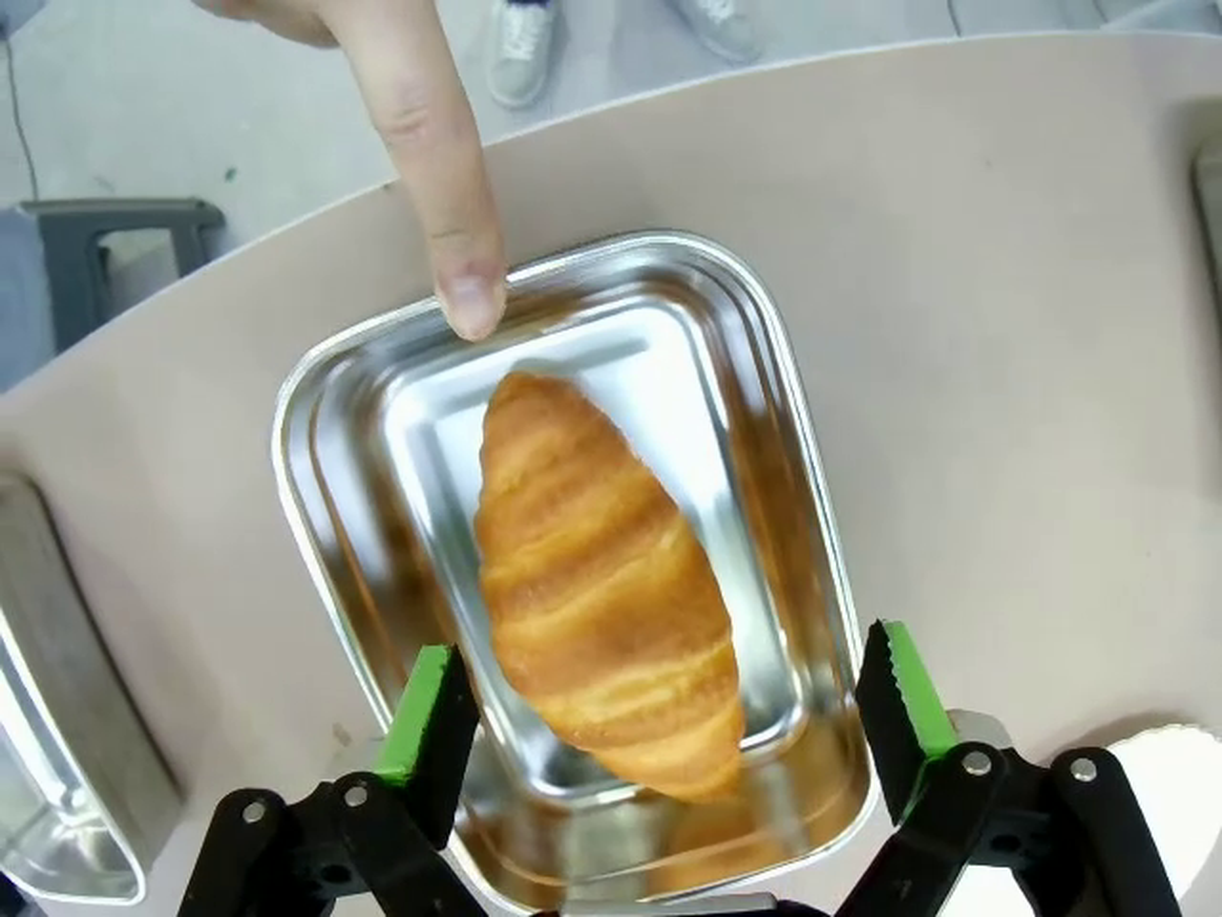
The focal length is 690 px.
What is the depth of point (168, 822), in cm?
22.6
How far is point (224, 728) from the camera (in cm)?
23.3
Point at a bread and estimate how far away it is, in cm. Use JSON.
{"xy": [608, 583], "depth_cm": 17.7}
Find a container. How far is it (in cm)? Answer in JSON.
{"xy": [335, 409], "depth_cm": 17.5}
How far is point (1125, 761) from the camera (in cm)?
23.2
